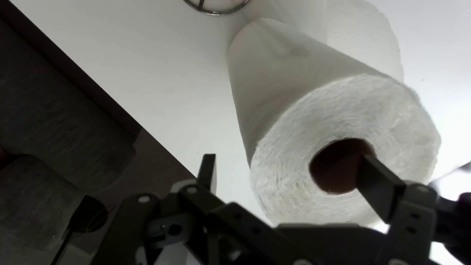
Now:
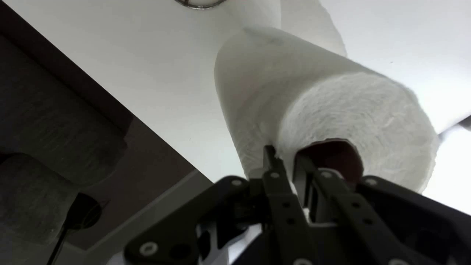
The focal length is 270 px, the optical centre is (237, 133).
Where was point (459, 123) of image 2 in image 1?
out of view
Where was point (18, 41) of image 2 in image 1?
[34, 43]
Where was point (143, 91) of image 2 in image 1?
[150, 100]
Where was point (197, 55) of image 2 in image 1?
[209, 63]
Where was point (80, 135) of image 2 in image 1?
[88, 140]
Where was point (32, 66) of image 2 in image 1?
[46, 68]
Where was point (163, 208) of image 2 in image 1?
hidden
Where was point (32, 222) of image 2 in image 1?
[33, 227]
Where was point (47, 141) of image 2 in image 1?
[55, 145]
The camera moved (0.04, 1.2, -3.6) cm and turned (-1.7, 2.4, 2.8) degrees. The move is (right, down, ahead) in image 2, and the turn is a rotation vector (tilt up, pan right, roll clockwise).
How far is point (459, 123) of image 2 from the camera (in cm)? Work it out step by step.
Match in image 1: out of view, so can't triangulate
Depth by eye ≈ 61.0 cm
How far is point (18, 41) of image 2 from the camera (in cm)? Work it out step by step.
Match in image 1: (34, 43)
Lens distortion: small
Without the rotation = (34, 43) rotated by (1.7, -2.4, -2.8) degrees = (9, 42)
Disparity in x = 9 - 18 = -9 px, too small to triangulate
Depth by eye ≈ 84.4 cm
